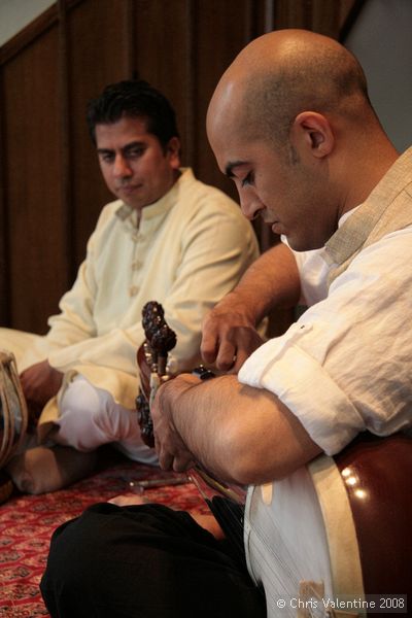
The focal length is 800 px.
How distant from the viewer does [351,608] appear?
3.24 ft

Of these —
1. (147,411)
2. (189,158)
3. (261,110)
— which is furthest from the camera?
(189,158)

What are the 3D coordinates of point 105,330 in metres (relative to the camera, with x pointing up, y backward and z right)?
(-0.09, -3.48, -0.44)

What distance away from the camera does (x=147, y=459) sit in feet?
10.5

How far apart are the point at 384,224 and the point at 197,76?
125 inches

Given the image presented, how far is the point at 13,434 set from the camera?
2.75 m

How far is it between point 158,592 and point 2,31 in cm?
382

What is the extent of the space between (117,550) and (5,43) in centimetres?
356

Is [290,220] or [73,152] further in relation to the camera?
[73,152]

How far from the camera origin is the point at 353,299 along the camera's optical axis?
1.11 meters

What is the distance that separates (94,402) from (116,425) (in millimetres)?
125

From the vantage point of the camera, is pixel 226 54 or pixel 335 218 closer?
pixel 335 218

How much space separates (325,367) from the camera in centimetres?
108

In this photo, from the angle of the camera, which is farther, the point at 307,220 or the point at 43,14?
the point at 43,14

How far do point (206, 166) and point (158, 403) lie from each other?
2946mm

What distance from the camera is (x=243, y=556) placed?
1.50 metres

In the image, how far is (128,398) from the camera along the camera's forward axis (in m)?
2.95

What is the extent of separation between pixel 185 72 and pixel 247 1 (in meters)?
0.49

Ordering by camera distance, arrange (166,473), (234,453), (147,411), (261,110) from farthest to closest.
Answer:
(166,473) → (147,411) → (261,110) → (234,453)

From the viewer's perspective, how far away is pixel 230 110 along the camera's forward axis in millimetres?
1433

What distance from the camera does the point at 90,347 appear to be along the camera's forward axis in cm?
312

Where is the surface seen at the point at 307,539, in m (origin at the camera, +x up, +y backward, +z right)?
(-0.31, -1.06, 0.13)

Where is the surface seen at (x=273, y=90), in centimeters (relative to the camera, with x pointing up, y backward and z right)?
(38, -139, 12)
